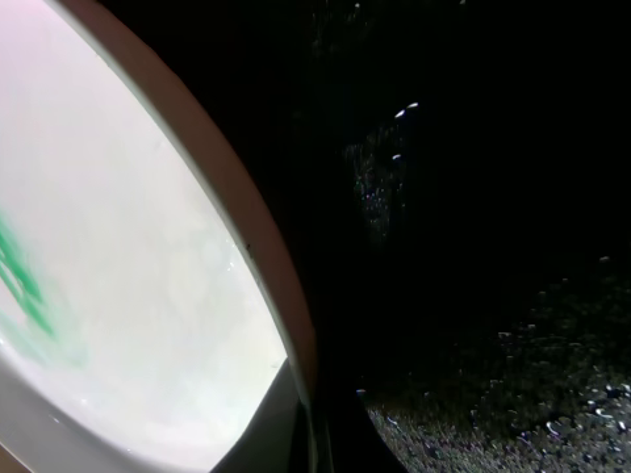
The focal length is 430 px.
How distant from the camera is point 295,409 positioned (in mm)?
70

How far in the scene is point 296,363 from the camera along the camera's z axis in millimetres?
77

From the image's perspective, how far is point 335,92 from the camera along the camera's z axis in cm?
7.3

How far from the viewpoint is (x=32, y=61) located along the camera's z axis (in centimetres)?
9.6
